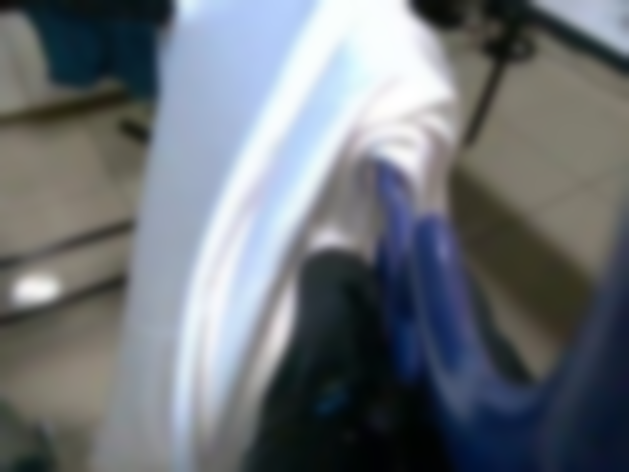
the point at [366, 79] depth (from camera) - 4.5 inches.
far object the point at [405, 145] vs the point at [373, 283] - The point at [405, 145].
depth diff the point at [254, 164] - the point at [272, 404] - 2.1 inches.
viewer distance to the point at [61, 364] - 37.6 inches.
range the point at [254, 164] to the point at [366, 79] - 1.2 inches.
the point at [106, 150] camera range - 52.8 inches.
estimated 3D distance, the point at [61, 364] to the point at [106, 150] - 22.9 inches.
